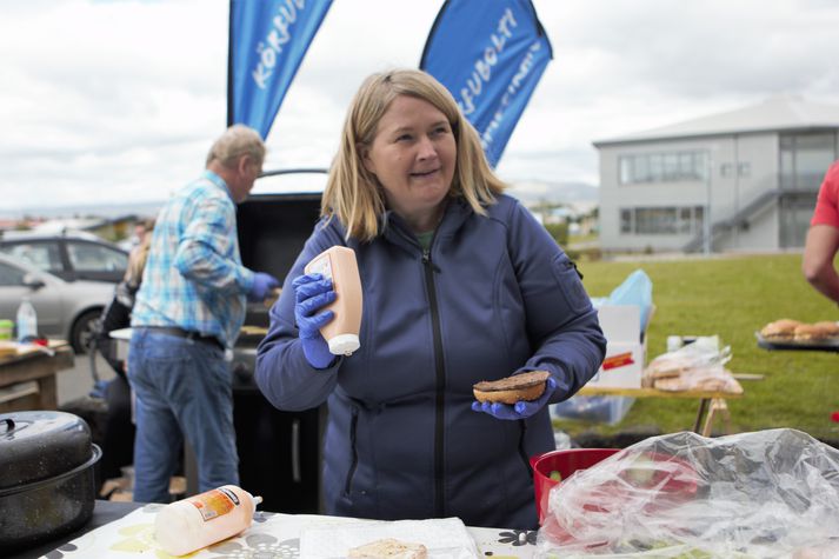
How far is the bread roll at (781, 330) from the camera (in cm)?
388.9
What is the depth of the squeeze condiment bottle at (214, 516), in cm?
143.5
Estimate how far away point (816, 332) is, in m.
3.809
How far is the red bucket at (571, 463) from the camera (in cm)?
140.5
